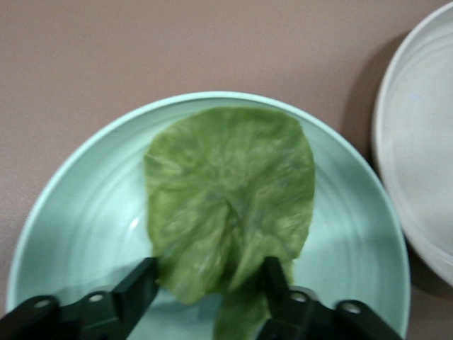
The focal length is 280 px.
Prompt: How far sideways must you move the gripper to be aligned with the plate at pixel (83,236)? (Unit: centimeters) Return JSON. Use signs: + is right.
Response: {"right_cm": -6.6}

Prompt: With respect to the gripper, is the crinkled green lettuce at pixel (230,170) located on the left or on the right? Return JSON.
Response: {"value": "right"}

